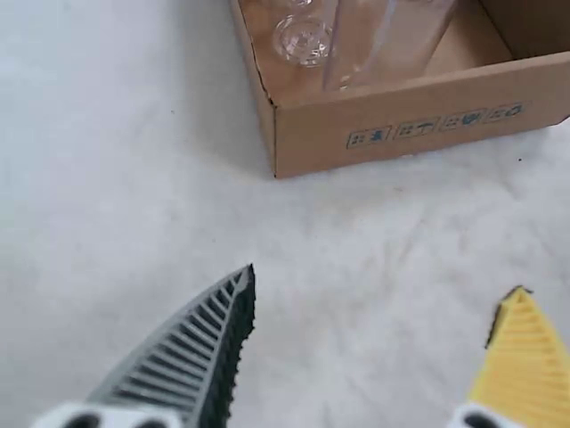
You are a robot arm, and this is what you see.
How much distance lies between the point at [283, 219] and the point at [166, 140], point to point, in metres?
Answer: roughly 0.070 metres
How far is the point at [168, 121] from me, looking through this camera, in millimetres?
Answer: roughly 202 millimetres
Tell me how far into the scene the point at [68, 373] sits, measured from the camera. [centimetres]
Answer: roughly 15.5 centimetres
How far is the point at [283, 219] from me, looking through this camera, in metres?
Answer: roughly 0.184 metres
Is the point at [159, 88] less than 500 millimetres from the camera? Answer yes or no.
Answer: yes
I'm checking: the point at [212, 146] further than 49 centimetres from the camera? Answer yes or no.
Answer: no
